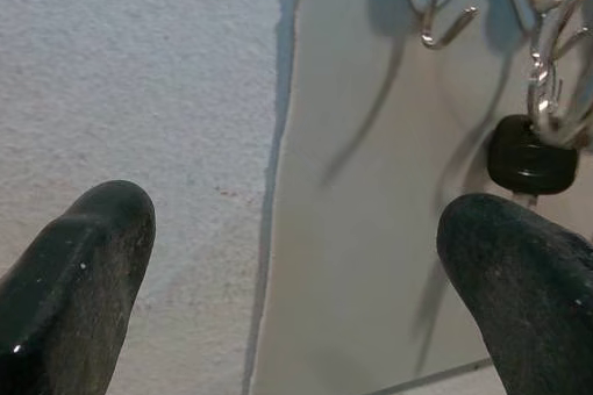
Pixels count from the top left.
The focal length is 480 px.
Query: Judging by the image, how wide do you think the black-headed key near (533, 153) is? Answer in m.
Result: 0.025 m
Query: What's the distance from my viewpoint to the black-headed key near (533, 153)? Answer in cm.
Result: 20.3 cm
